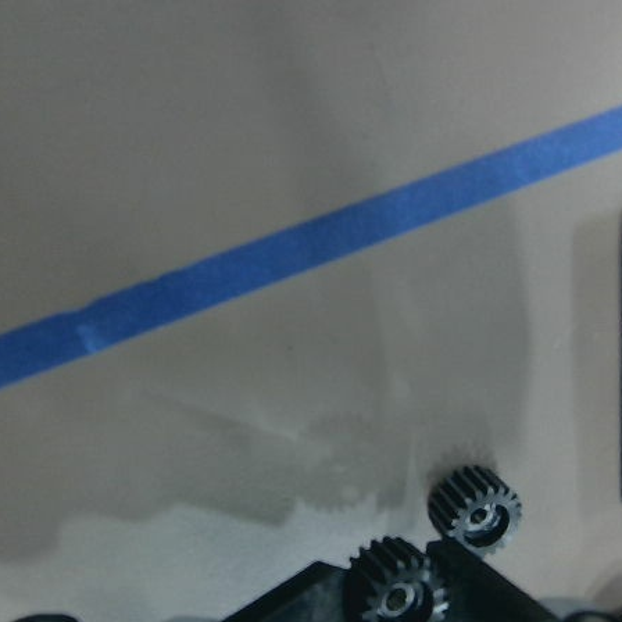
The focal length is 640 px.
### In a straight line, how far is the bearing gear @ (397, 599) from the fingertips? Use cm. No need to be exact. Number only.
3

